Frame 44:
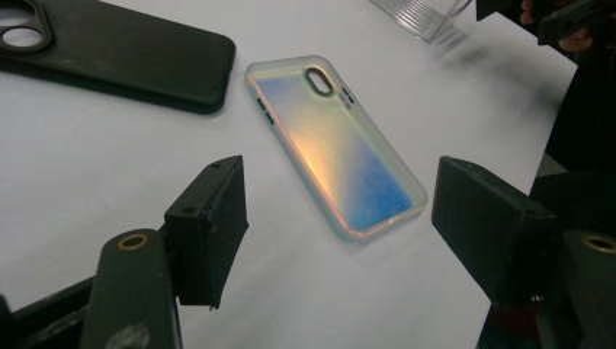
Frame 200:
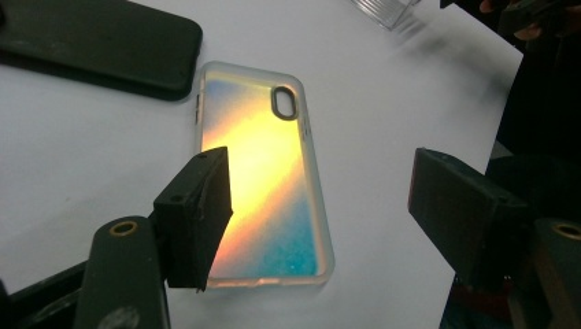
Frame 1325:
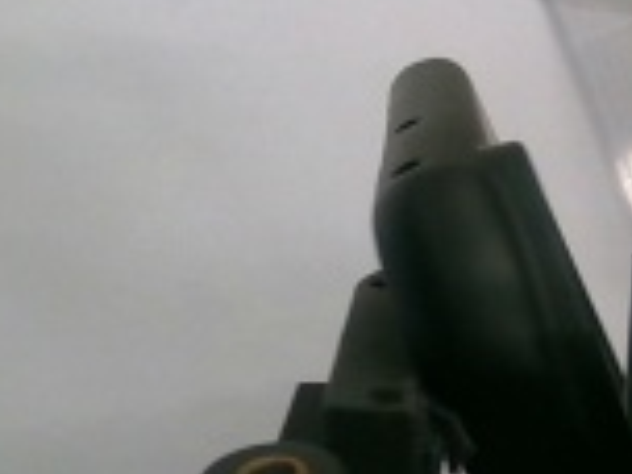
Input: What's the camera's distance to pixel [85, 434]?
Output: about 19.3 cm
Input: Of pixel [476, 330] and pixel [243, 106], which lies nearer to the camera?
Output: pixel [476, 330]
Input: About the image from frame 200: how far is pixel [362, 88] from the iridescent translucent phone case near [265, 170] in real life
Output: about 13.7 cm
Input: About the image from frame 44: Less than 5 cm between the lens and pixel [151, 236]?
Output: no
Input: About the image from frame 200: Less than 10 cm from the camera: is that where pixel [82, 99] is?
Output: no
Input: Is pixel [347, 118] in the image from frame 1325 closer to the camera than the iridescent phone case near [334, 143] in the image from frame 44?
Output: no
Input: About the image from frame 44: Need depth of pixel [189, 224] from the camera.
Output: about 6.9 cm
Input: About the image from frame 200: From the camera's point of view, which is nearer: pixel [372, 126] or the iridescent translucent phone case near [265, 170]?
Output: the iridescent translucent phone case near [265, 170]
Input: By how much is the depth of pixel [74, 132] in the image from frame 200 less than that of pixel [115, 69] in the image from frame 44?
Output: 3.4 cm
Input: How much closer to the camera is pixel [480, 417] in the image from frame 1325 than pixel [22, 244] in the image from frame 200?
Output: 3.5 cm
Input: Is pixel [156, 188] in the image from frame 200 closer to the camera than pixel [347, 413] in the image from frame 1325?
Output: no
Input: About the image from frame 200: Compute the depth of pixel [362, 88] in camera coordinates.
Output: about 26.9 cm
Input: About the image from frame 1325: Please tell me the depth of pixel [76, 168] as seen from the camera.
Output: about 21.9 cm
